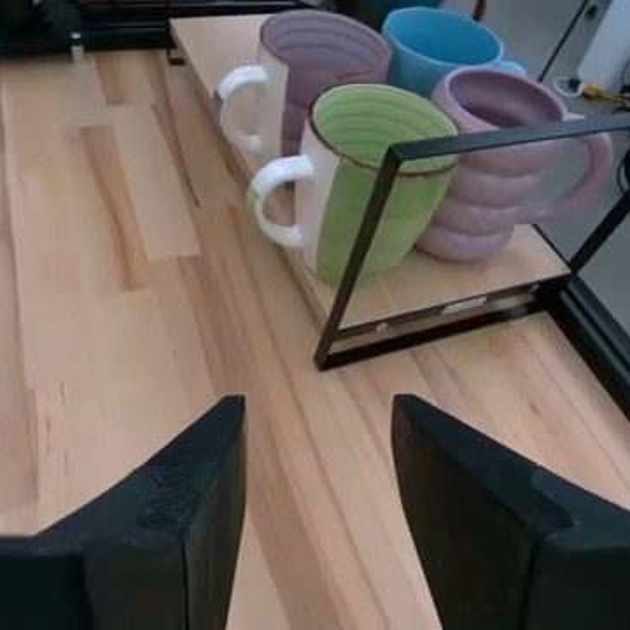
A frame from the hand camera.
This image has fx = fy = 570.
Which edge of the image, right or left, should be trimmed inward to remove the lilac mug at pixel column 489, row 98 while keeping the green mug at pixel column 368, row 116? right
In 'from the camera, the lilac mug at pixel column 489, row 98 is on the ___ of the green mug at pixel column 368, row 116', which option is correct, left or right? right
